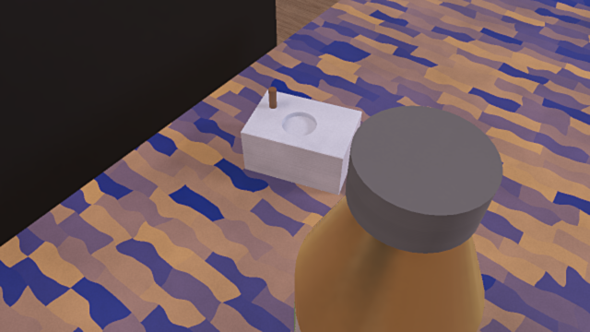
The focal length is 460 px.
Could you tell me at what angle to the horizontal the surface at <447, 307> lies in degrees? Roughly 68 degrees.
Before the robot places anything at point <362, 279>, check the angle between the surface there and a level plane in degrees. Roughly 68 degrees.
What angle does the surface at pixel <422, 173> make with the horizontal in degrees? Roughly 0 degrees.
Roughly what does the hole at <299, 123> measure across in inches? Roughly 0.9 inches.
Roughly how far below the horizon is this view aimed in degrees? Roughly 48 degrees.
